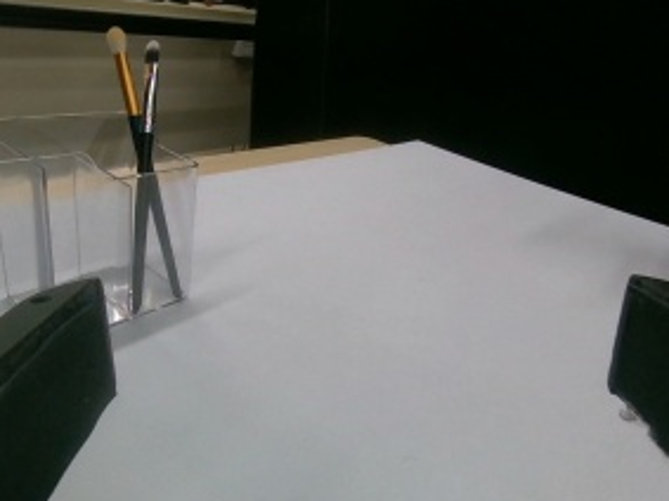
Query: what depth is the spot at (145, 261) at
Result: 27.4 cm.
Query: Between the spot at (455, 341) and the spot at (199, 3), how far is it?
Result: 183.7 cm.
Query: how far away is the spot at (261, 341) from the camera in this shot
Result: 29.0 cm.
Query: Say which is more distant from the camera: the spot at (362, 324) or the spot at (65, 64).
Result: The spot at (65, 64).
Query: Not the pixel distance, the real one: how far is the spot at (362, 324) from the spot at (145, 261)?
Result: 13.8 cm.
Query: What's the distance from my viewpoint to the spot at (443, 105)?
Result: 146.2 cm.
